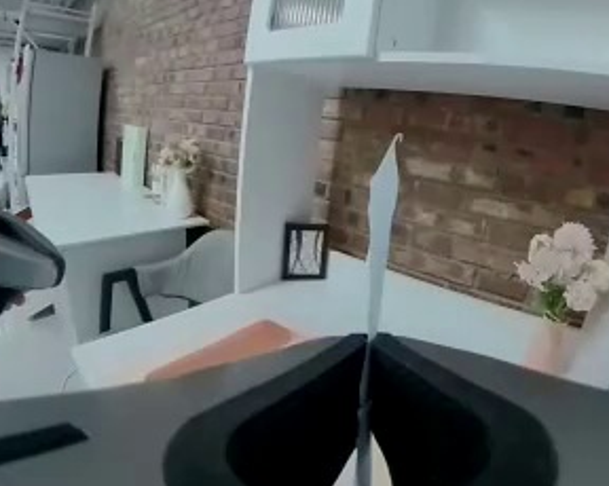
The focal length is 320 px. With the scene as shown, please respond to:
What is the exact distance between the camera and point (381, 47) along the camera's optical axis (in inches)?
16.56

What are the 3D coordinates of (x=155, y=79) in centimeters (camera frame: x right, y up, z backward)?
(-84.0, 84.3, -157.2)

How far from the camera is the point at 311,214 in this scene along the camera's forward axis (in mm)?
893

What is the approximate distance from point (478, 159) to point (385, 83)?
0.269 m

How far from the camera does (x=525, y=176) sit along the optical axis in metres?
0.562

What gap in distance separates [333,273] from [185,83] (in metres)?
1.144

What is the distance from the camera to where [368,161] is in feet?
2.665

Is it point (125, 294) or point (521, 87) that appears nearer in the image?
point (521, 87)

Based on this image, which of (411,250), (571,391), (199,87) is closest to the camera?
(571,391)

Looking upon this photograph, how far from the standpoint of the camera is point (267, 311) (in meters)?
0.725

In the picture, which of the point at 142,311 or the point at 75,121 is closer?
the point at 142,311

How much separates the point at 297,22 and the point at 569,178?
2.048ft

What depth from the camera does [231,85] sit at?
1.145 meters

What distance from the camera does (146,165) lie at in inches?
68.74

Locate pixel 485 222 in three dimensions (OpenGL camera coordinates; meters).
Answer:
(0.402, 0.035, -0.646)

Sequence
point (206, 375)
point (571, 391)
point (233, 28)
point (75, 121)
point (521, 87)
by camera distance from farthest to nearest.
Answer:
1. point (75, 121)
2. point (233, 28)
3. point (521, 87)
4. point (206, 375)
5. point (571, 391)

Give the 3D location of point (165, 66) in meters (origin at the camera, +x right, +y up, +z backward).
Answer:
(-0.746, 0.865, -1.476)

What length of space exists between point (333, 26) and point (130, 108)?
1.883 meters

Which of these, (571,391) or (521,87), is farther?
(521,87)

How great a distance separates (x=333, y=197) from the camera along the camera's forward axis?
0.919 metres

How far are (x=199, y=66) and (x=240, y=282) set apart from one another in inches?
40.66

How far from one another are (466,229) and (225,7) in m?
1.246

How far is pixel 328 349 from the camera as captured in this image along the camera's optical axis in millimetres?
105
